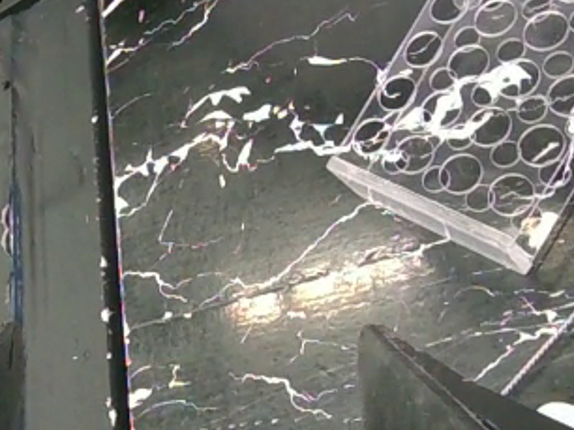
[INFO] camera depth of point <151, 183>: 367mm
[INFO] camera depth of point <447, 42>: 317mm
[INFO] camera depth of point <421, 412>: 109mm
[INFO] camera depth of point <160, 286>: 345mm
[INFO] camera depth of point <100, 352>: 347mm
